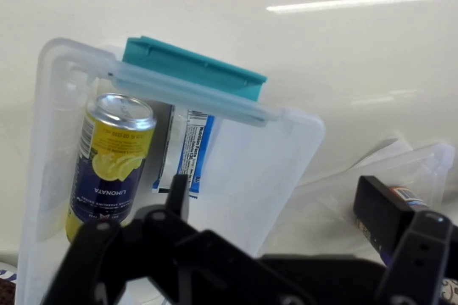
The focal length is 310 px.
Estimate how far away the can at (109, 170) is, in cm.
25.8
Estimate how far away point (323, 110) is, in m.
0.334
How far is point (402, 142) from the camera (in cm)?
37.4
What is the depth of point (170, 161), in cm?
30.8
